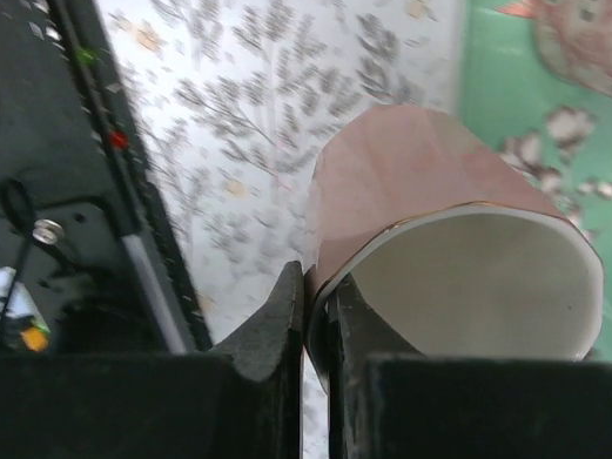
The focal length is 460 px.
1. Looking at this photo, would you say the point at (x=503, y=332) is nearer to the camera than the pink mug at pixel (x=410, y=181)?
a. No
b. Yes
a
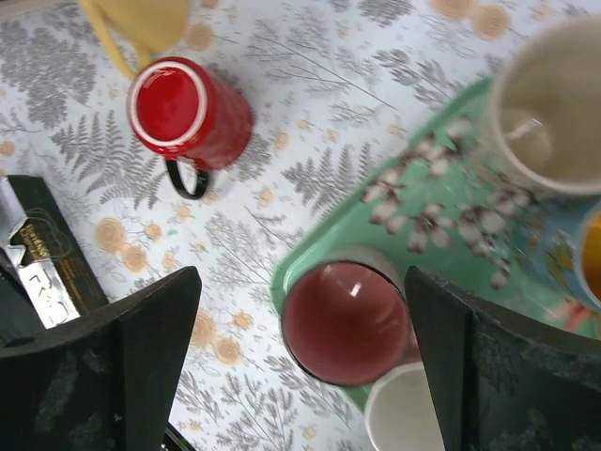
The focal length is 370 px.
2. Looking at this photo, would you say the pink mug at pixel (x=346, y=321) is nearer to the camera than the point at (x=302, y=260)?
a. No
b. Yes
b
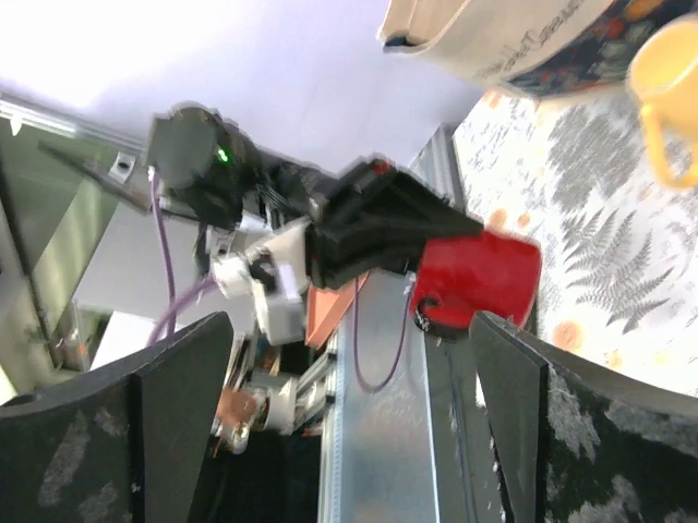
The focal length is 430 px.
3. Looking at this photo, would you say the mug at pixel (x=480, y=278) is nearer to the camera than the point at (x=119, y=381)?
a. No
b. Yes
a
